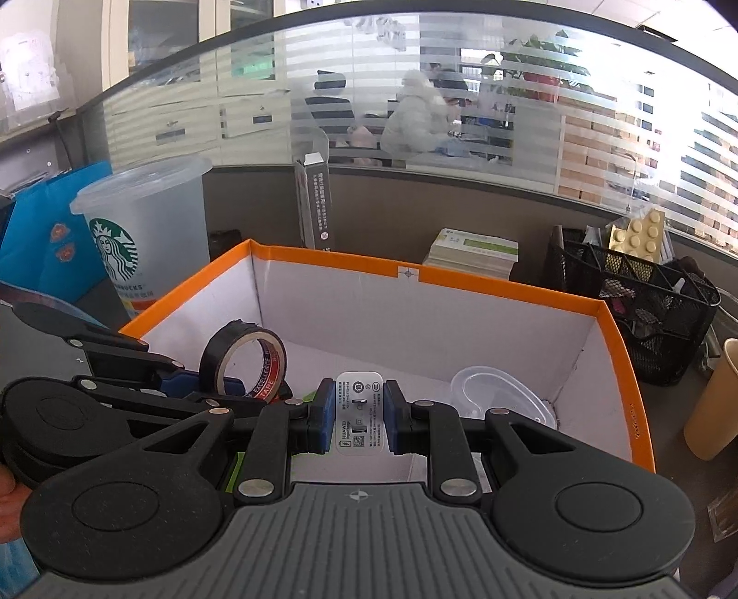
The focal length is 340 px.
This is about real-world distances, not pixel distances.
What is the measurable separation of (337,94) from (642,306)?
41.1 centimetres

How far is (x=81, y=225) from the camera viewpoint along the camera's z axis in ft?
1.347

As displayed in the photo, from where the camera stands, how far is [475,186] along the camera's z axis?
35.4cm

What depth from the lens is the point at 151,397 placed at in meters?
0.120

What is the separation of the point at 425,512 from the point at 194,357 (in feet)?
0.808

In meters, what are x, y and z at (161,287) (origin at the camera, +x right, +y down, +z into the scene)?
(-0.197, -0.020, 0.311)

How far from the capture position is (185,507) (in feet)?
0.153

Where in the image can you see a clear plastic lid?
(503, 401)

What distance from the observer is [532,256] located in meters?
0.359

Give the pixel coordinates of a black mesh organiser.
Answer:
(637, 295)

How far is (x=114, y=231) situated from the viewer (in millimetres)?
259

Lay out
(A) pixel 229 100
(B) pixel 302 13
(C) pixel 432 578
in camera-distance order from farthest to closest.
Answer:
(A) pixel 229 100 → (B) pixel 302 13 → (C) pixel 432 578

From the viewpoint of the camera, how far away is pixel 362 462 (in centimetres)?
22.1

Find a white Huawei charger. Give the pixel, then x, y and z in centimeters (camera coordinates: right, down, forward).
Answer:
(359, 417), at (0.1, 4.4, 13.1)

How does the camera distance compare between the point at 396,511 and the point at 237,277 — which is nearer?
the point at 396,511

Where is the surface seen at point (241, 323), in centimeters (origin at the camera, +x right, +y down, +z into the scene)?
(-6.4, 1.0, 18.6)

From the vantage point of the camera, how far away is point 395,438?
9.3cm

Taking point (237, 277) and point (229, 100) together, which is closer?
point (237, 277)

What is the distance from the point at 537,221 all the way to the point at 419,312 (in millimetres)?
205

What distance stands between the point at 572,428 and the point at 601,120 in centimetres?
30.8
